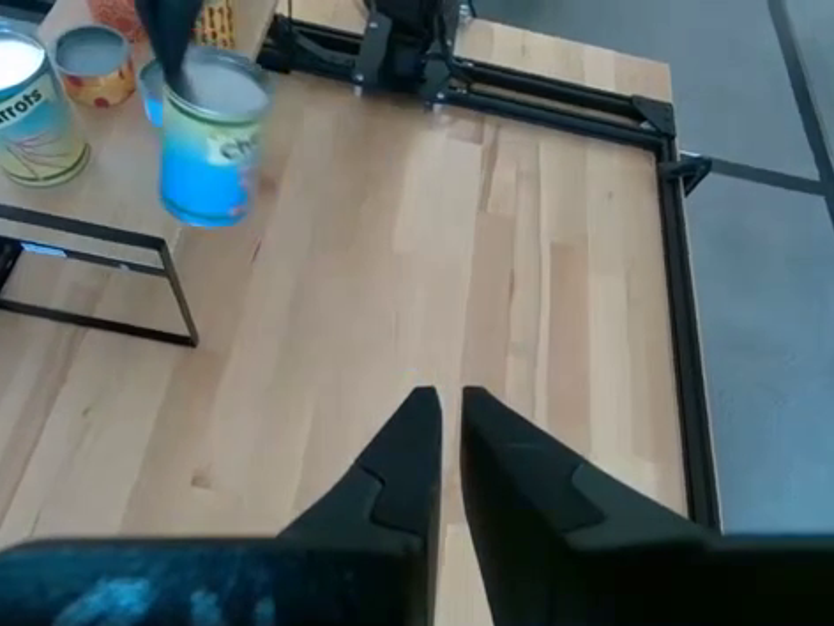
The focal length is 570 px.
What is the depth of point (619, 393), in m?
0.615
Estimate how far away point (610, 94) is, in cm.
80.5
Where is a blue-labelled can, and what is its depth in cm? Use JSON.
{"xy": [218, 98], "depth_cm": 34.7}
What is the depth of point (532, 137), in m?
0.773
